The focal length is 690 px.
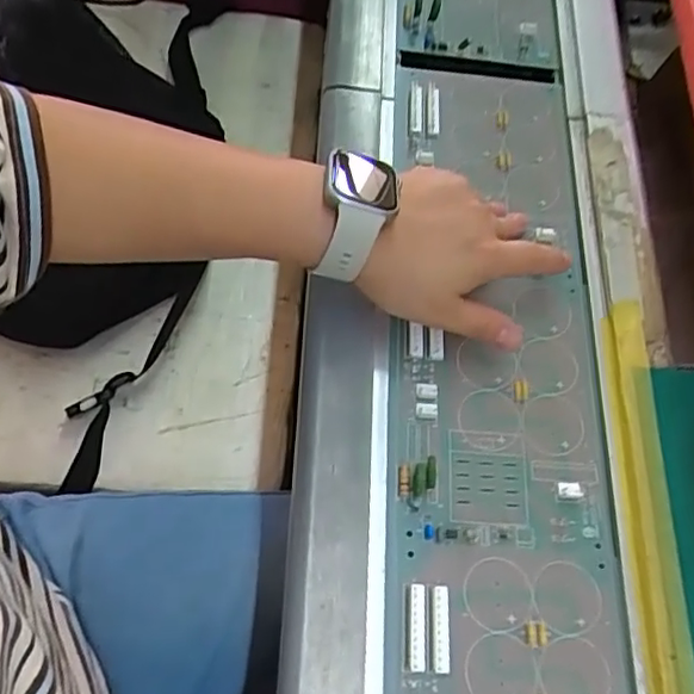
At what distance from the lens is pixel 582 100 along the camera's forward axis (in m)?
0.49

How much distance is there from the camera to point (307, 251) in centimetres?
34.5

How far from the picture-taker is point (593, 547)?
0.37 metres

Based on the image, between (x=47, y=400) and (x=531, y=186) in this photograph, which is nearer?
(x=531, y=186)

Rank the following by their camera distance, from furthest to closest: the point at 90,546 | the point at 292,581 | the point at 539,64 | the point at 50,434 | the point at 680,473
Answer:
the point at 50,434
the point at 539,64
the point at 90,546
the point at 680,473
the point at 292,581

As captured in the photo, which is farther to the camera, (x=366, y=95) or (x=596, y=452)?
(x=366, y=95)

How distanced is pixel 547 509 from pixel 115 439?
367 millimetres

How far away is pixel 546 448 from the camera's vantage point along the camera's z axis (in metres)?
0.39

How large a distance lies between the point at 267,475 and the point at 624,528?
0.31m

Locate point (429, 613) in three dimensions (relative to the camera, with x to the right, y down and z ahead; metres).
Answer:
(0.041, 0.133, 0.343)

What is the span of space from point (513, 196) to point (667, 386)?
156 millimetres

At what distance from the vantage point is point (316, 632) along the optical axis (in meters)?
0.33

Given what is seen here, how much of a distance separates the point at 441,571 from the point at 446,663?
0.04m

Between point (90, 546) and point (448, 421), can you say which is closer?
point (448, 421)

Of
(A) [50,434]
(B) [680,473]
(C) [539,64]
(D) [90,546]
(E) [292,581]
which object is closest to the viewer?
(E) [292,581]

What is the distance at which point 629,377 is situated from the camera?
399 millimetres

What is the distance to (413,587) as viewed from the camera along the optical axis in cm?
34.7

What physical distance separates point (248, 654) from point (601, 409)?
0.29m

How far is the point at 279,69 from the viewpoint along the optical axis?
79.3 centimetres

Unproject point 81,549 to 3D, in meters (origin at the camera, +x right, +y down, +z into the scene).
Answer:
(-0.177, 0.135, 0.458)

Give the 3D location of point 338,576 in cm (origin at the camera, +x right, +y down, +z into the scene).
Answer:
(-0.4, 11.2, 33.6)

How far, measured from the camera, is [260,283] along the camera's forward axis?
0.65 meters

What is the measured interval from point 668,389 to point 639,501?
7.1 centimetres
